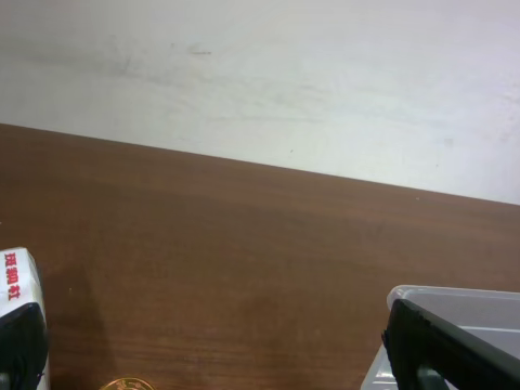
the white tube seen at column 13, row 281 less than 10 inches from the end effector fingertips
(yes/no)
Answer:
Yes
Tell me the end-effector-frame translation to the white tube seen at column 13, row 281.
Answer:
Left 5.9 inches, down 3.8 inches, forward 5.1 inches
